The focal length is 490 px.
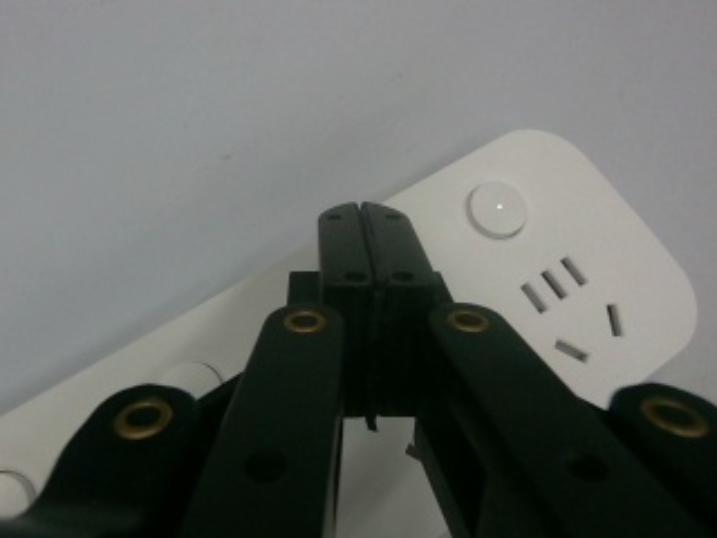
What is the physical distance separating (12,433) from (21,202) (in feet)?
0.264

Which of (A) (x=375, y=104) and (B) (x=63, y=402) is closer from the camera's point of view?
(B) (x=63, y=402)

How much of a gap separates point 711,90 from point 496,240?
5.11 inches

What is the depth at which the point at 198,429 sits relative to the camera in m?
0.061

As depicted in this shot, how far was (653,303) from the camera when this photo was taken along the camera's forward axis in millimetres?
122

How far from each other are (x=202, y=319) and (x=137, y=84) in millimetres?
102

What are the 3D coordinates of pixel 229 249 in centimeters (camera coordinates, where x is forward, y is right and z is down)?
(14.7, -4.0, -0.6)

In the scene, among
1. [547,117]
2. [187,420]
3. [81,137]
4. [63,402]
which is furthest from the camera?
[547,117]

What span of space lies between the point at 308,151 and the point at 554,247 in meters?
0.082

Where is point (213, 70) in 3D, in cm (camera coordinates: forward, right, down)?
(16.8, -5.1, -7.0)

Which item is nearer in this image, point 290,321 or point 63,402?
point 290,321

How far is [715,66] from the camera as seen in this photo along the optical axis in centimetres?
19.2

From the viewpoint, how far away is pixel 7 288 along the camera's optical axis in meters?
0.136

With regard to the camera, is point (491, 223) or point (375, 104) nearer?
point (491, 223)

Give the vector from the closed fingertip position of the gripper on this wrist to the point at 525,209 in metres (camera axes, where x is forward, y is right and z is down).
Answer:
(0.017, 0.044, -0.010)

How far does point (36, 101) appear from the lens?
0.514 feet

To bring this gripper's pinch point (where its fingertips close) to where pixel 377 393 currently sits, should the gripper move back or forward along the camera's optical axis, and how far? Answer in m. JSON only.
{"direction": "back", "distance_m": 0.021}

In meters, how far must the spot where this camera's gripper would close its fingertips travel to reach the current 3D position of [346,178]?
0.057

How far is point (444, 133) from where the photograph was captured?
0.555ft

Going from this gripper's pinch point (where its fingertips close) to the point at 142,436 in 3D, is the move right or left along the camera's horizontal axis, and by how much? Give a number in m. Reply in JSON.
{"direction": "left", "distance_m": 0.023}

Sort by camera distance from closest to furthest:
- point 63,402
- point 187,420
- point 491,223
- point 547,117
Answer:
1. point 187,420
2. point 63,402
3. point 491,223
4. point 547,117

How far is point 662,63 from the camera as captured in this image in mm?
190

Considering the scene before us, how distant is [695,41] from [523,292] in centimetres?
15.0

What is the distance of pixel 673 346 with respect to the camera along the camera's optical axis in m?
0.119

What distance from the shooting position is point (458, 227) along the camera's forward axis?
0.404ft

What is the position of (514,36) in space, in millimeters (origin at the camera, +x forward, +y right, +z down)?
(187, 58, -88)

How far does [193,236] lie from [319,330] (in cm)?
8.8
